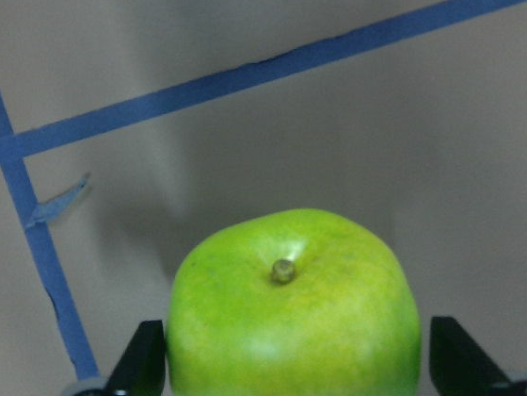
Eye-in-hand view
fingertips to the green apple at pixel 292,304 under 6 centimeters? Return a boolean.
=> true
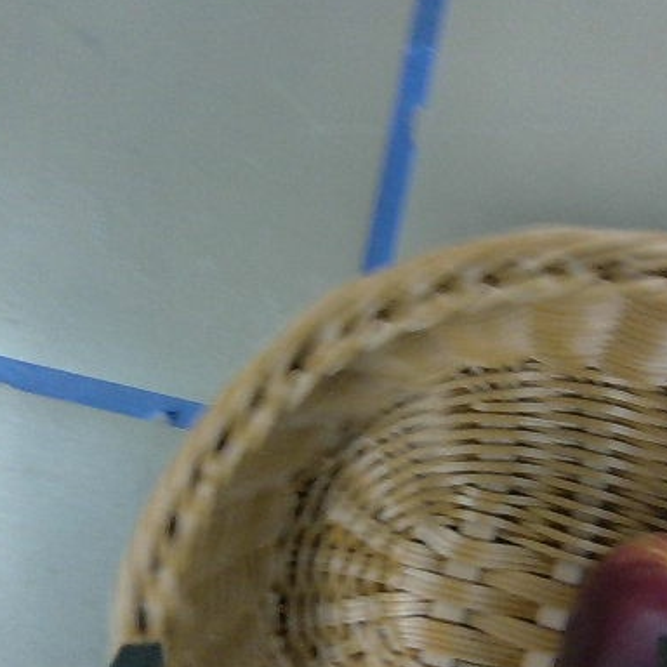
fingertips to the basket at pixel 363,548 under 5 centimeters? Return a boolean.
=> false
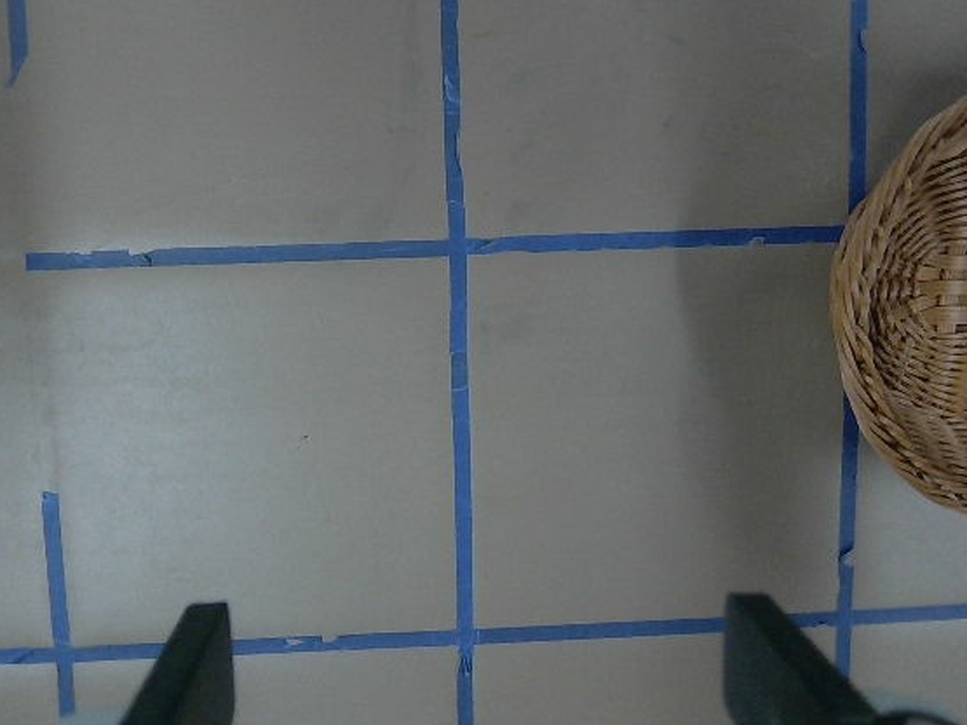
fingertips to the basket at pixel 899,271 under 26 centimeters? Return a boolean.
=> false
